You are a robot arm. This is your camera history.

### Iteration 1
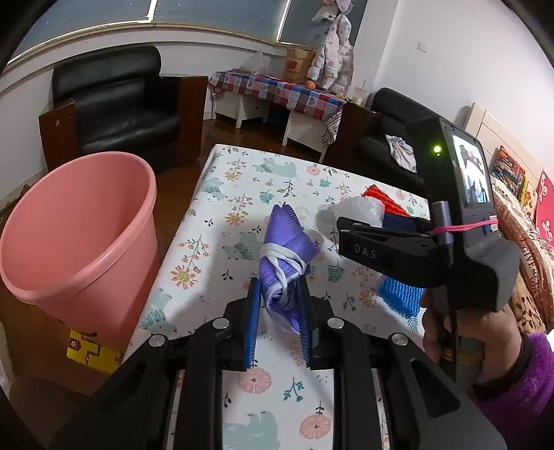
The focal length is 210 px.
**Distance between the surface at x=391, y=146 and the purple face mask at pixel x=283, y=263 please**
About 1407 millimeters, straight-line.

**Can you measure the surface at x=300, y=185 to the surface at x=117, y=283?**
approx 265 millimeters


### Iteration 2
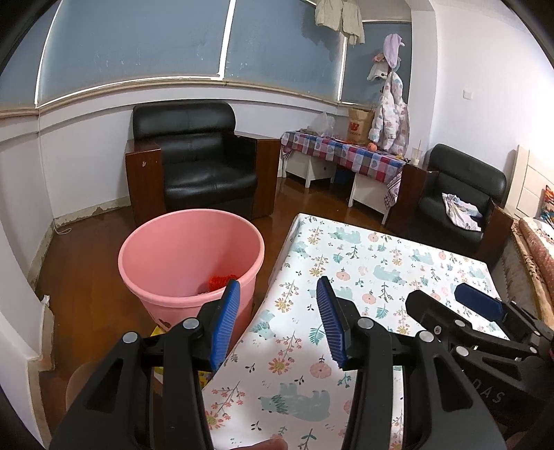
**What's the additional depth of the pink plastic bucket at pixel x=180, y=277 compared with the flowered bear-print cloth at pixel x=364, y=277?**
75 millimeters, approximately.

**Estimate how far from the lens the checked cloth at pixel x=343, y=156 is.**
It's 1643 millimeters away.

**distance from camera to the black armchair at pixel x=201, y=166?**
I'd estimate 1220 millimeters.

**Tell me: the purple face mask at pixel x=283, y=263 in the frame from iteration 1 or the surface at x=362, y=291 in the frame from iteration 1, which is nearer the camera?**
The purple face mask at pixel x=283, y=263 in the frame from iteration 1.

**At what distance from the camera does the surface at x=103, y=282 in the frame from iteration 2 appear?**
Its depth is about 753 millimeters.

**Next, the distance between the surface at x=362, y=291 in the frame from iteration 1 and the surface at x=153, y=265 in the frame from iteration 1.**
They're about 225 millimeters apart.

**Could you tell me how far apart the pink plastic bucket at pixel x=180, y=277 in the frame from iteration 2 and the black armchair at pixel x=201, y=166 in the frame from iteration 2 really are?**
Roughly 992 millimeters in a straight line.

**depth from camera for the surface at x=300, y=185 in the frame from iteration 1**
Roughly 311 millimeters from the viewpoint.

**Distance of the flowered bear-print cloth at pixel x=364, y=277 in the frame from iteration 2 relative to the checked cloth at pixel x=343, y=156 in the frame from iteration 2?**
Around 1536 millimeters, point to point.

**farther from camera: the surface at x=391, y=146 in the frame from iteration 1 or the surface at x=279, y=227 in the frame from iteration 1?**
The surface at x=391, y=146 in the frame from iteration 1.

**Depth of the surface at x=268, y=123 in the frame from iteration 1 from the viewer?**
Somewhere near 2071 millimeters.

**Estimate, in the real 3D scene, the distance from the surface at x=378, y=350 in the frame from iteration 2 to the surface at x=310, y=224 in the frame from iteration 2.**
~377 millimeters

